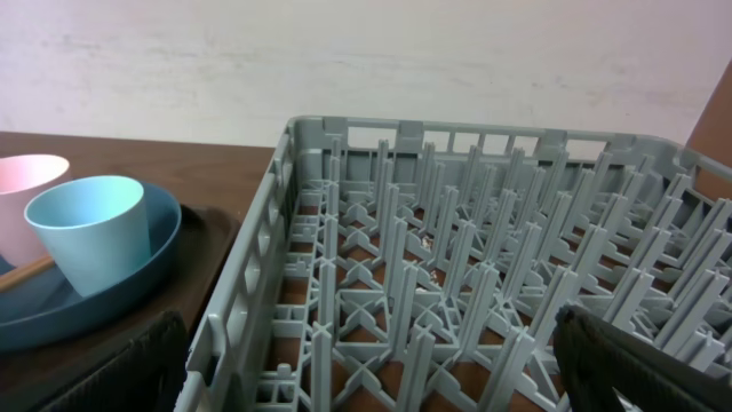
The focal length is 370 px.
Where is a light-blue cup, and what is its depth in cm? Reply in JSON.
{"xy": [108, 234], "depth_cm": 26.9}
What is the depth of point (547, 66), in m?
0.550
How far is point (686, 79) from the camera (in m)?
0.558
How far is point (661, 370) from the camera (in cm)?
6.3
